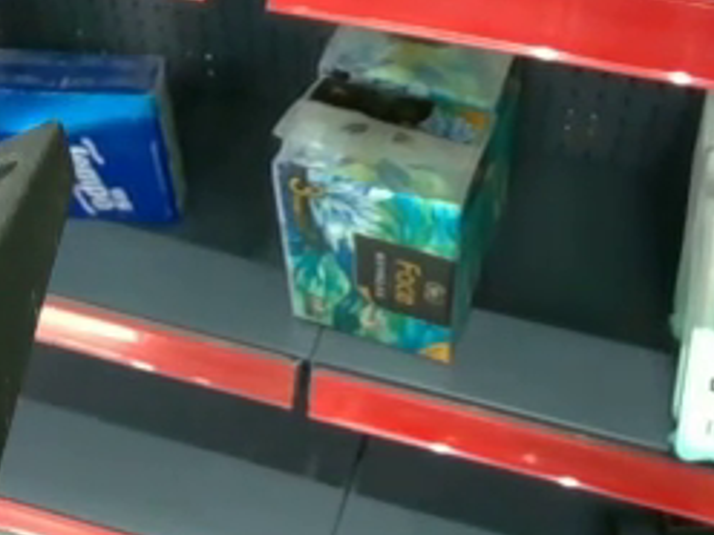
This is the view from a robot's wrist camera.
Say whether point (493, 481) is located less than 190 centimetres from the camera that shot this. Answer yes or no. Yes
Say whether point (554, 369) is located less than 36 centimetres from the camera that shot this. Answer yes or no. No
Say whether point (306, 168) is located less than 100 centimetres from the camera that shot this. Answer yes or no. Yes
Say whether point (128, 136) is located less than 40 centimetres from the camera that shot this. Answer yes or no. No
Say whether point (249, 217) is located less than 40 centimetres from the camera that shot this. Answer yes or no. No
